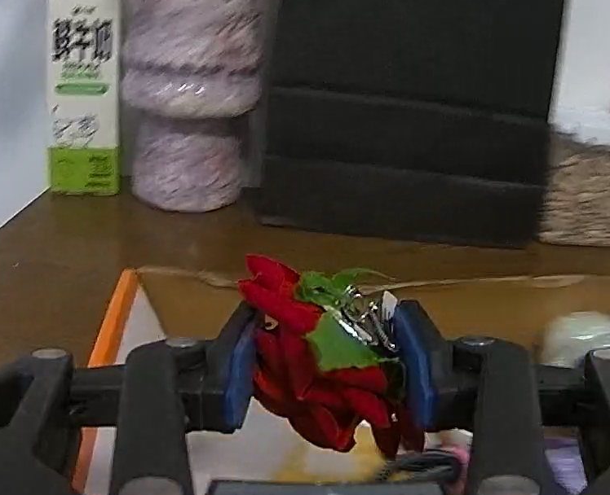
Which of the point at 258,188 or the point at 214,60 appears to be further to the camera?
the point at 258,188

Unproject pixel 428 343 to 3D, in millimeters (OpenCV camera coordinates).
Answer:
(24, 19, 118)

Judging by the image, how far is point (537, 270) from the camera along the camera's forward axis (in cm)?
52.1

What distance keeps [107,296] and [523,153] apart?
0.376 meters

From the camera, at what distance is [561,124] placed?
51.9 centimetres

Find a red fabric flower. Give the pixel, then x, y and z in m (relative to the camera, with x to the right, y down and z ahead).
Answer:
(316, 382), at (0.002, 0.030, 0.134)

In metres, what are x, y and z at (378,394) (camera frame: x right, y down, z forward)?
(0.016, 0.033, 0.134)

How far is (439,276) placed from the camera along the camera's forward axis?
504 mm

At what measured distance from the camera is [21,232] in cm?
49.7

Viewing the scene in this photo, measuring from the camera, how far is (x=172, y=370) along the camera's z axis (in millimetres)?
97

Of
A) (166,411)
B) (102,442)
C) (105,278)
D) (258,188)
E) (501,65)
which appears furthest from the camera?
(258,188)

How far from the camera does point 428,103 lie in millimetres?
518

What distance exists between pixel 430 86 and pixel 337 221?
0.492ft

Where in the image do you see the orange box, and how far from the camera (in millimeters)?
(108,338), 252 millimeters

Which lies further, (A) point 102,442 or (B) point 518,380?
(A) point 102,442

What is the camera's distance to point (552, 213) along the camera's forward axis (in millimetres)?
559

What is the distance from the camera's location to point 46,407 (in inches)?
3.24

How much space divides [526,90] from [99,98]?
40.0 cm

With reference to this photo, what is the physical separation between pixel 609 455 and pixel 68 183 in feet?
1.931
